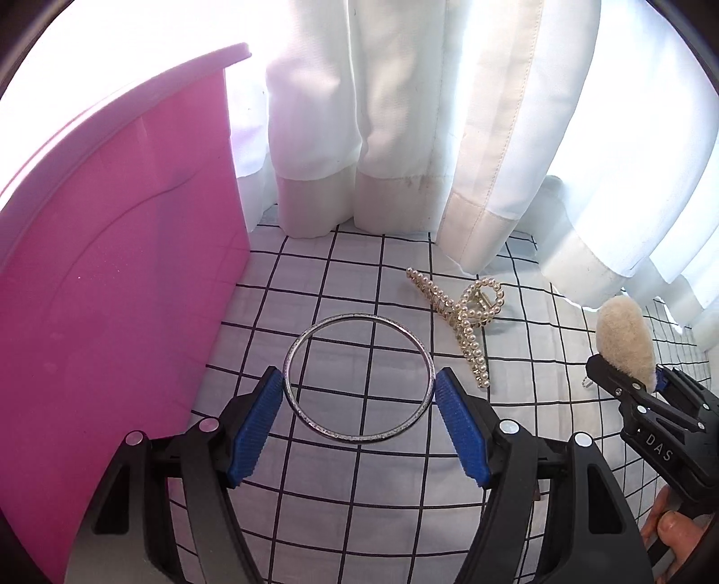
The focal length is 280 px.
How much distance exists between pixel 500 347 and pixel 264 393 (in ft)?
0.640

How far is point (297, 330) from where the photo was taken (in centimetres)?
21.3

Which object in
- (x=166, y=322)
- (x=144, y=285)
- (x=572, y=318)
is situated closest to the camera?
(x=144, y=285)

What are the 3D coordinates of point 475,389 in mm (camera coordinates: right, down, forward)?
(88, 70, 191)

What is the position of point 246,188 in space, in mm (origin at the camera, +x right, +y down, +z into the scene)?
(-106, -102, 228)

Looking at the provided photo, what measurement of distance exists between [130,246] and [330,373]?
0.503ft

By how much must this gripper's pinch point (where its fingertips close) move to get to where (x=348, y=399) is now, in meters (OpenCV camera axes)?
(-0.008, 0.036, 0.055)

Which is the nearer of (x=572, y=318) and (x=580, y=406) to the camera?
(x=580, y=406)

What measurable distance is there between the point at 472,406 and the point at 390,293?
158 millimetres

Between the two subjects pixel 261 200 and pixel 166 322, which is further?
pixel 261 200

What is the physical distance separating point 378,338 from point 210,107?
0.643 feet

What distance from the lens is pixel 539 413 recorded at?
179 mm

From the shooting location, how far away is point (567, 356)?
20.8 centimetres

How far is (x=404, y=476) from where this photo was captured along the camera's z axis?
156mm

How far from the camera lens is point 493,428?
73 millimetres

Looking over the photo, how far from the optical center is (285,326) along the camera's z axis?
0.214 metres

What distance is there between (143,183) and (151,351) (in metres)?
0.084

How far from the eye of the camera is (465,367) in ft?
0.664

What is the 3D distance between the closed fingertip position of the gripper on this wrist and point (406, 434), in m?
0.079

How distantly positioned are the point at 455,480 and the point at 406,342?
0.113m

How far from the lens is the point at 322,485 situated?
0.495 feet

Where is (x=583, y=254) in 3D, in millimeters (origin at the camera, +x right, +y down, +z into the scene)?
(219, -44, 204)

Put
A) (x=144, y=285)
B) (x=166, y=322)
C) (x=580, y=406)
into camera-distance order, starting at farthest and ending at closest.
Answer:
(x=580, y=406)
(x=166, y=322)
(x=144, y=285)

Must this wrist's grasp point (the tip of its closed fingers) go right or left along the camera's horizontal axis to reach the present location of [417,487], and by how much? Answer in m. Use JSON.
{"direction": "right", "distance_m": 0.039}

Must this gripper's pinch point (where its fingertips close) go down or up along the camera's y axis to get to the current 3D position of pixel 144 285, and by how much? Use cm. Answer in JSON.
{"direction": "up", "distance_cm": 4.1}

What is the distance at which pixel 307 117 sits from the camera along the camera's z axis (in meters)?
0.169
